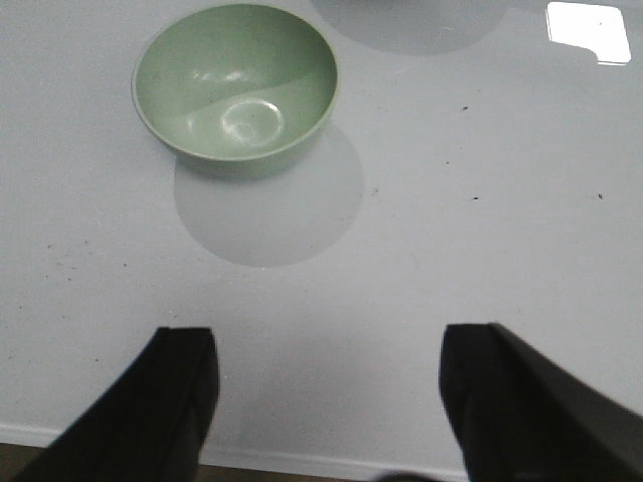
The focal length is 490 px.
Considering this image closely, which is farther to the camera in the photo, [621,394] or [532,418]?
[621,394]

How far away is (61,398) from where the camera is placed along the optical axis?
288mm

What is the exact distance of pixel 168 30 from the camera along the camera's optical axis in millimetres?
350

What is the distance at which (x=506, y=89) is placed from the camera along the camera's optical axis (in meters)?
0.40

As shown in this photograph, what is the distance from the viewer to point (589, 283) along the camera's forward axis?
1.070 ft

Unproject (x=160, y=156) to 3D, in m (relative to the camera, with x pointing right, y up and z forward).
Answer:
(-0.116, 0.054, 0.364)

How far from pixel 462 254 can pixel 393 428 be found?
0.398 feet

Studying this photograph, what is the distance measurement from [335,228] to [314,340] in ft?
0.26

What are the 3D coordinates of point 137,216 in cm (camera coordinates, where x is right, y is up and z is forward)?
(-12.4, 0.9, 34.1)

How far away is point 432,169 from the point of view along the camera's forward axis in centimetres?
36.3

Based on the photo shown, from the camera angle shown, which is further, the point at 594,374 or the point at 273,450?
the point at 594,374

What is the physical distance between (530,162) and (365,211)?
0.13 metres

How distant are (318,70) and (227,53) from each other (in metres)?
0.08

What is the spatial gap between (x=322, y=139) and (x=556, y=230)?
7.00 inches

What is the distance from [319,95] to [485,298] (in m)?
0.18

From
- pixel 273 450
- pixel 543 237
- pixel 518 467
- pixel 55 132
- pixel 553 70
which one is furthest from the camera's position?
pixel 553 70

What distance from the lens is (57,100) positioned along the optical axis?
0.38 meters

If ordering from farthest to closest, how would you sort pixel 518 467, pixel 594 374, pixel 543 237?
pixel 543 237, pixel 594 374, pixel 518 467

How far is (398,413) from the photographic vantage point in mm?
288

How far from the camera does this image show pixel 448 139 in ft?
1.23

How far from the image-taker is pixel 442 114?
38.6 centimetres

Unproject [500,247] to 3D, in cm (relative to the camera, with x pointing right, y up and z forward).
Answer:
(12.4, -1.2, 33.6)

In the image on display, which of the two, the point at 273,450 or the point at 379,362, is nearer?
the point at 273,450
